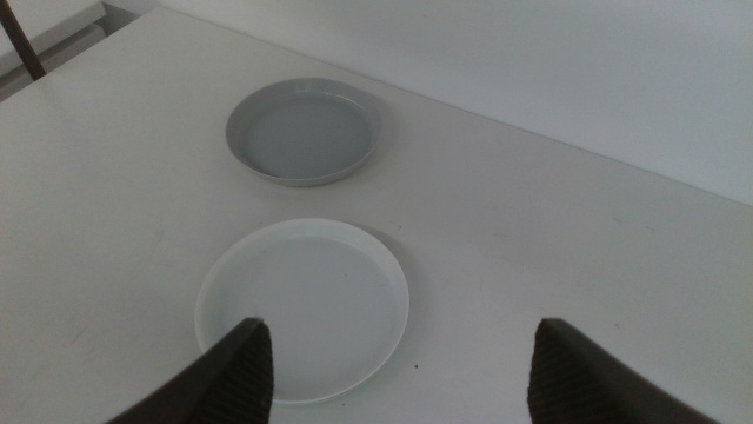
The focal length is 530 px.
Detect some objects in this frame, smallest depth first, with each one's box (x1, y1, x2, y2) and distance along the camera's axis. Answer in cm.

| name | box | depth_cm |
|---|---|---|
| white plate | [195, 219, 408, 404] | 50.4 |
| gray round tray | [226, 78, 380, 186] | 66.3 |

